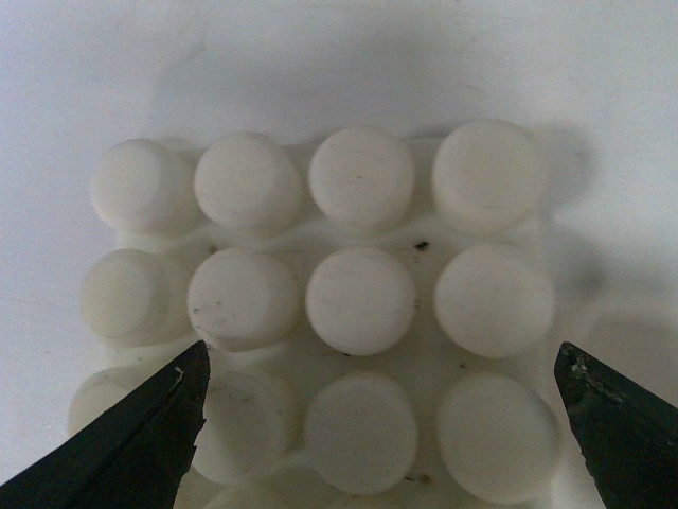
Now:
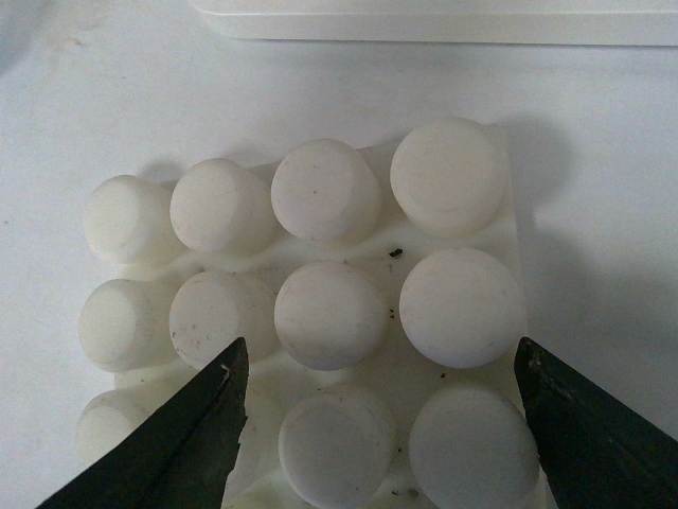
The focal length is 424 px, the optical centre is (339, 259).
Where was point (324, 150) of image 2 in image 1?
moved
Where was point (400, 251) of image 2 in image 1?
moved
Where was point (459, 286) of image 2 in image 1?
moved
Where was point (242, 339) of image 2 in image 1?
on the gripper
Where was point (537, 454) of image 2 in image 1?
on the gripper
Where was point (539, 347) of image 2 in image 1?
on the gripper
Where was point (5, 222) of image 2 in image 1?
out of view
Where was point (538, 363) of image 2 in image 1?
on the gripper
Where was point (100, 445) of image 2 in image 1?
out of view
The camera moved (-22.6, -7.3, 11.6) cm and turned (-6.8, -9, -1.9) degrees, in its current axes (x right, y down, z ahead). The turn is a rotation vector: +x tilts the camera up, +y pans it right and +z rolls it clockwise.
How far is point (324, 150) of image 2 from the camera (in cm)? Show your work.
In image 1: it moved, so can't triangulate
Depth: about 10.8 cm
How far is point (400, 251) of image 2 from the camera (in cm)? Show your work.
In image 1: it moved, so can't triangulate
Depth: about 11.5 cm
